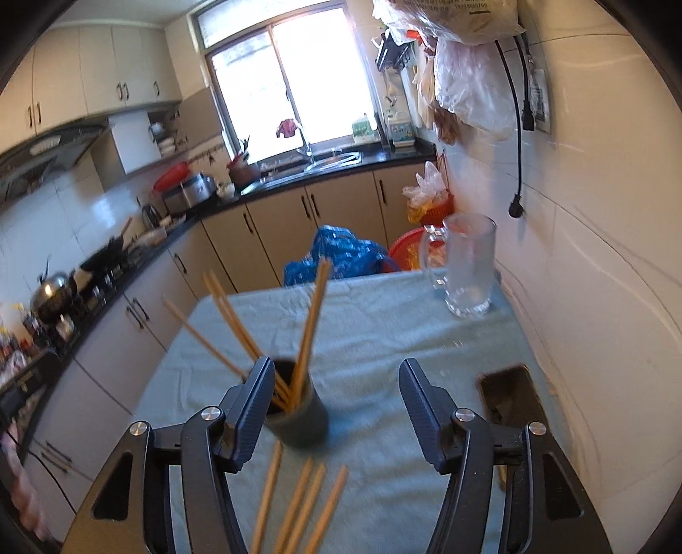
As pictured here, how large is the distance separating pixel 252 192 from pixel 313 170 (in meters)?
0.375

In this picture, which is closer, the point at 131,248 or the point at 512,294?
the point at 512,294

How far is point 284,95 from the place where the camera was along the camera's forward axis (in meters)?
1.480

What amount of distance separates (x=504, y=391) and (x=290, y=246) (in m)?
1.424

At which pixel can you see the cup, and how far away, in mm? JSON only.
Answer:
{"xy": [299, 422], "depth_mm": 250}

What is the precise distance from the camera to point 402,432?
280 mm

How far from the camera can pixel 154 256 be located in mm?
1093

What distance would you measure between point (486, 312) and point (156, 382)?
2.135 ft

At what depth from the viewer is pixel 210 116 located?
1484mm

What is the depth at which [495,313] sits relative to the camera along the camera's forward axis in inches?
14.94

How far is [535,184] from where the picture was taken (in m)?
0.377

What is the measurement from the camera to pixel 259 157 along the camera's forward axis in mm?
1768

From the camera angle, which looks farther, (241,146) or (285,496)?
(241,146)

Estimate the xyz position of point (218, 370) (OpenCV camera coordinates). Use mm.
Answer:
(-217, 140, 432)

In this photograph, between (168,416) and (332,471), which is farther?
(168,416)

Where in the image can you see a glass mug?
[469,264]

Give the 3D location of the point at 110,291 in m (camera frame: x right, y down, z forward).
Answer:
(-1.025, -0.014, 0.860)

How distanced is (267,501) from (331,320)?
1.055 ft

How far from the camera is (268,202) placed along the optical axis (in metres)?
1.376
